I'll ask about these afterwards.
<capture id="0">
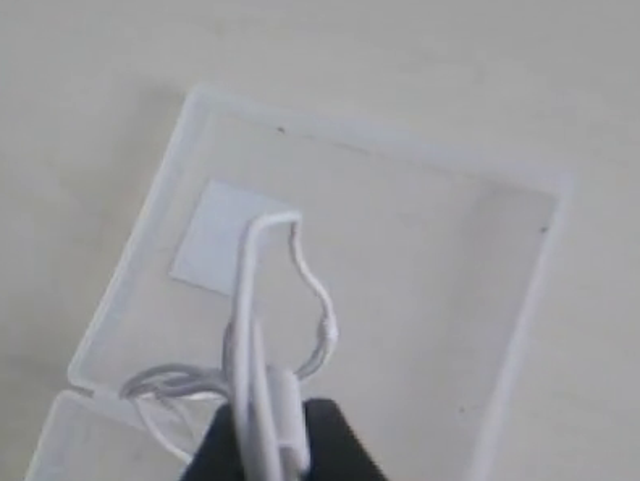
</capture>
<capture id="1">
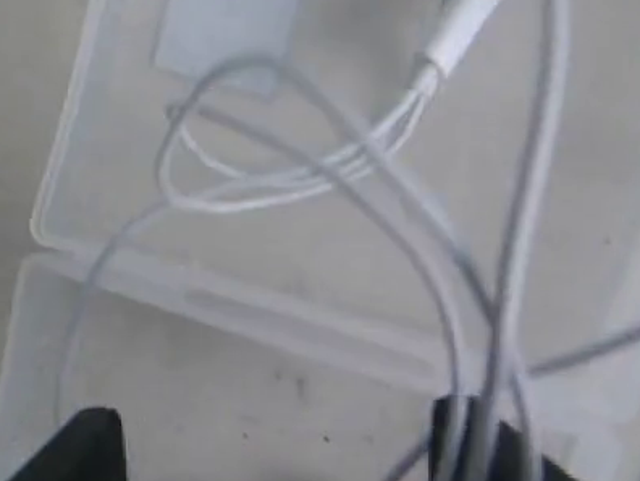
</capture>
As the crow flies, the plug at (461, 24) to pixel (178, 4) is two inches.
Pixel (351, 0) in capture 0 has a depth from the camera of ten inches.
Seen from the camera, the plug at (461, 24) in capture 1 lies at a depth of six inches.
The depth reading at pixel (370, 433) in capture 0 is eight inches.
